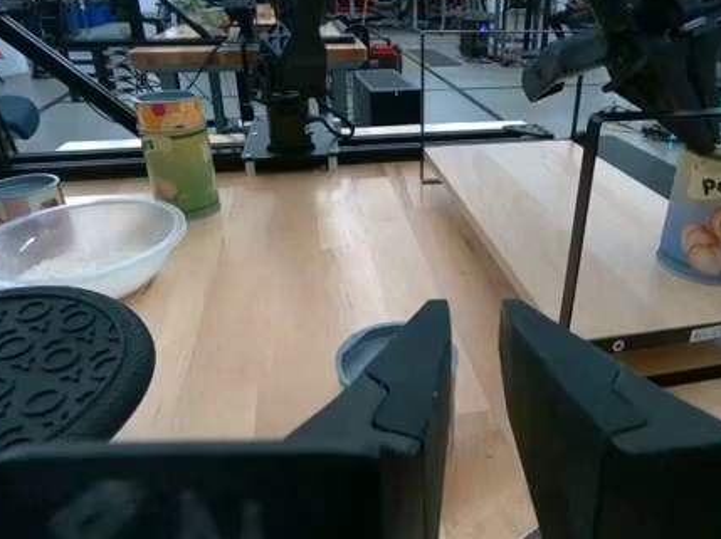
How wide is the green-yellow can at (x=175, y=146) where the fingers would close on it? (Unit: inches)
2.5 in

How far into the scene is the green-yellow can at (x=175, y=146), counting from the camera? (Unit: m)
0.543 m

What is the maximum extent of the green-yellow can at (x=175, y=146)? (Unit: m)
0.093 m

